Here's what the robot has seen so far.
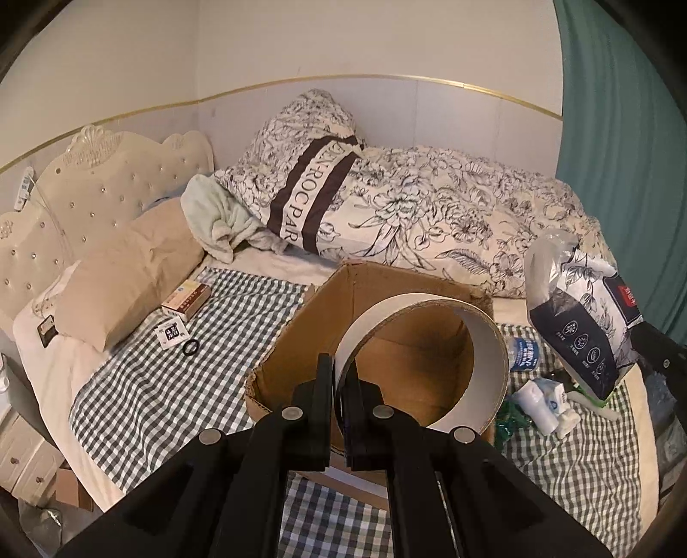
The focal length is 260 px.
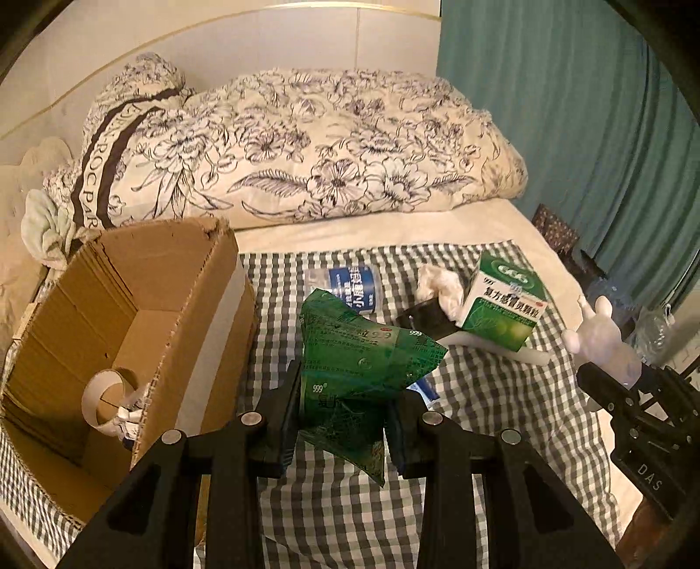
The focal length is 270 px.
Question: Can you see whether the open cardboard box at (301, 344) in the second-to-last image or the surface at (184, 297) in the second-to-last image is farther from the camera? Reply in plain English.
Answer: Between the open cardboard box at (301, 344) in the second-to-last image and the surface at (184, 297) in the second-to-last image, the object deeper in the scene is the surface at (184, 297) in the second-to-last image.

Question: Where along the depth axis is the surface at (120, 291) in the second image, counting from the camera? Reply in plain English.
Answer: In camera coordinates, the surface at (120, 291) in the second image has a depth of 29.6 centimeters.

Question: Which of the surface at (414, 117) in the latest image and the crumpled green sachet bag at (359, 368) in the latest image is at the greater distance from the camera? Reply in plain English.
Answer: Of the surface at (414, 117) in the latest image and the crumpled green sachet bag at (359, 368) in the latest image, the camera is farther from the surface at (414, 117) in the latest image.

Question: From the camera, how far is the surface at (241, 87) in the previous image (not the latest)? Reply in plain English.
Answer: Seen from the camera, the surface at (241, 87) in the previous image (not the latest) lies at a depth of 112.3 centimeters.

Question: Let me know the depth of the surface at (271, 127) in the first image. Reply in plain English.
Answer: The surface at (271, 127) in the first image appears at a camera distance of 77.0 centimeters.

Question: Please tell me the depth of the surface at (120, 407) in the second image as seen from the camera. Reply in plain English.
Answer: The surface at (120, 407) in the second image sits 19.1 centimeters from the camera.

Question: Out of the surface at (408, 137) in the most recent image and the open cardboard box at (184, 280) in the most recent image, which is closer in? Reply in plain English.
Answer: Depth-wise, of the surface at (408, 137) in the most recent image and the open cardboard box at (184, 280) in the most recent image, the nearer is the open cardboard box at (184, 280) in the most recent image.

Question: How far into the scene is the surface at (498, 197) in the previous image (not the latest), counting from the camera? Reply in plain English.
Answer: From where the picture was taken, the surface at (498, 197) in the previous image (not the latest) is about 64.3 centimeters away.

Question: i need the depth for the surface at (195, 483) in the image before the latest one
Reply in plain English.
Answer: The distance between the lens and the surface at (195, 483) in the image before the latest one is 4.5 centimeters.

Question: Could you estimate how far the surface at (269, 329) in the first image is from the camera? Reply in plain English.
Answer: Relative to the camera, the surface at (269, 329) in the first image sits at a depth of 49.4 centimeters.

